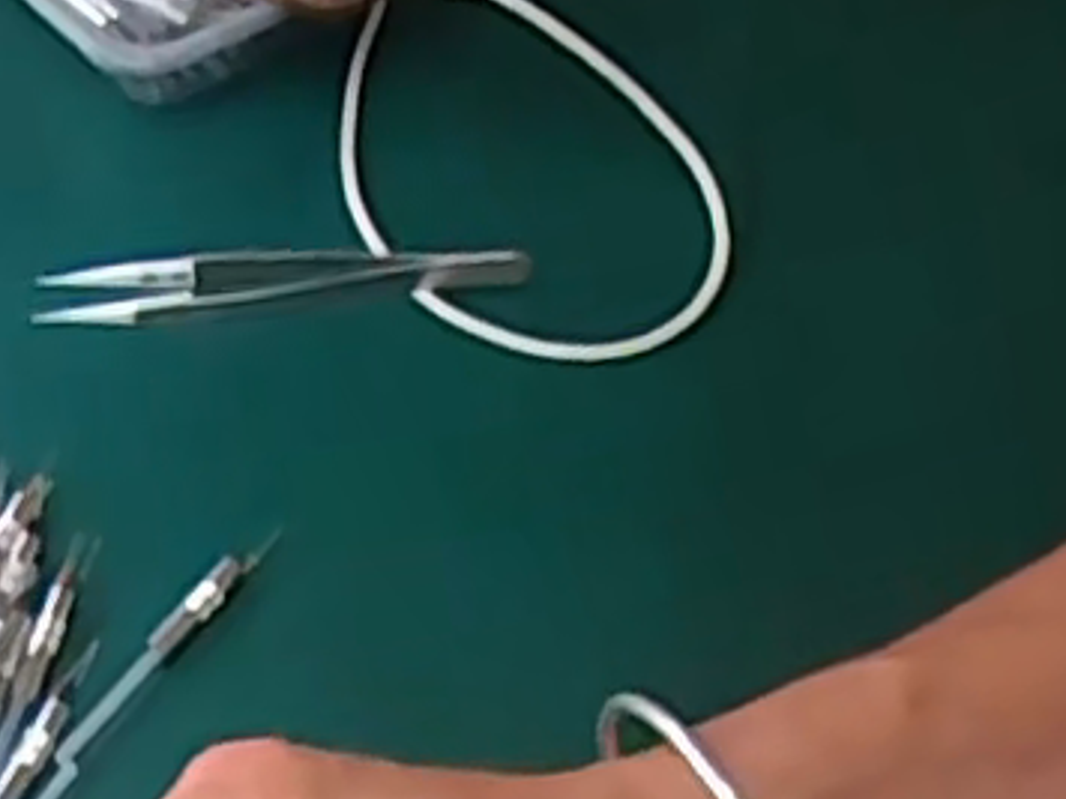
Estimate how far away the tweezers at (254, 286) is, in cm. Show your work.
Edges: (35, 299), (529, 254)
Physical span across the view: about 12.8 cm
Span in the image = sqrt((529 - 35)^2 + (299 - 254)^2) = 496 px
Focal length: about 1860 px
Distance from the camera = focal length * physical span / span in the image = 1860 * 12.8 / 496 = 48.0 cm
